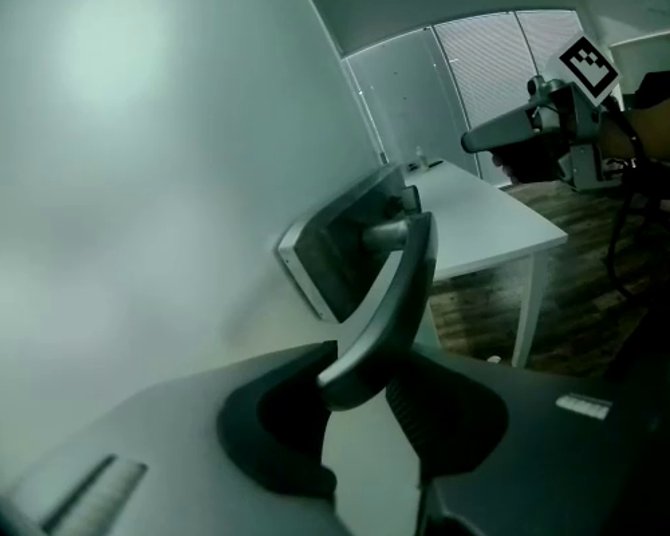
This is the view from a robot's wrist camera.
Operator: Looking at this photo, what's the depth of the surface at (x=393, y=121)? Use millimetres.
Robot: 1886 millimetres
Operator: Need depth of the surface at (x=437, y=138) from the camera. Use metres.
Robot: 1.835 metres
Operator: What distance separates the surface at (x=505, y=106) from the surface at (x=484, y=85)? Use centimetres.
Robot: 34.8 centimetres
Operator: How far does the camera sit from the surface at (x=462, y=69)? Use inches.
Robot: 50.7 inches
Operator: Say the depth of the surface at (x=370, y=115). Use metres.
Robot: 1.929 metres
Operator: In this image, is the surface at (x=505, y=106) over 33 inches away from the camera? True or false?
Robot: True
